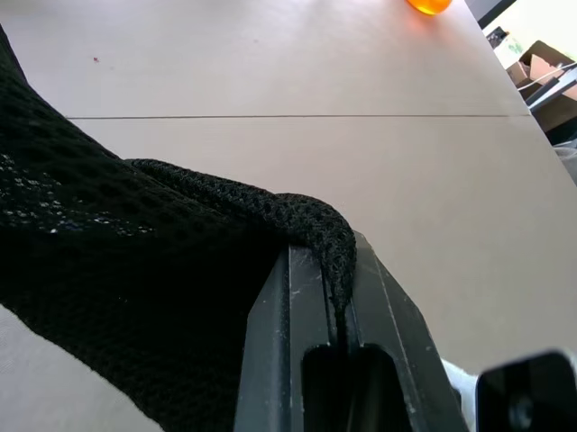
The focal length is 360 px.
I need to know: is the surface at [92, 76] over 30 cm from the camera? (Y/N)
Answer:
N
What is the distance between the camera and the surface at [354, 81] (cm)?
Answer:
Looks like 35.7 cm.
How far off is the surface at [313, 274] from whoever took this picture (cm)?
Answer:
It's about 6.8 cm away.
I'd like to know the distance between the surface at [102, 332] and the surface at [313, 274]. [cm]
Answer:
Best guess: 5.7 cm.
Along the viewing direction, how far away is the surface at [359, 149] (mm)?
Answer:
I'd estimate 313 mm.
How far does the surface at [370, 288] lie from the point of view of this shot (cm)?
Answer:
Roughly 6.7 cm from the viewpoint.
